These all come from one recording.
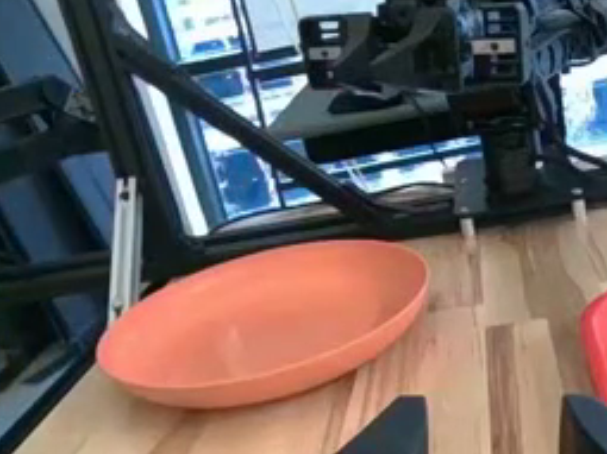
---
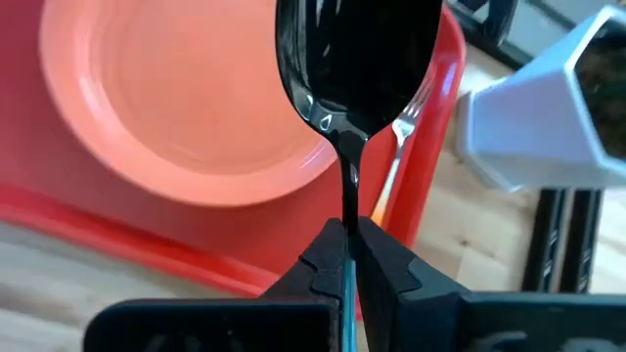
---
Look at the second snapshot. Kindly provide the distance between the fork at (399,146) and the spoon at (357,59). Roughly 25.6 cm
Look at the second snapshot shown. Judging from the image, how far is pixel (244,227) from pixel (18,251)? Roughly 16.5 cm
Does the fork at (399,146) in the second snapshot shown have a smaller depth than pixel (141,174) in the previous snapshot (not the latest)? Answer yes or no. Yes
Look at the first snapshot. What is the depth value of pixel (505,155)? Roughly 72.6 cm
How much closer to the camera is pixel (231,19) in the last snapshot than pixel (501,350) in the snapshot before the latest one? 20.5 cm
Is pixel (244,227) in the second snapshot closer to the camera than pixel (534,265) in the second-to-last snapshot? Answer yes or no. Yes
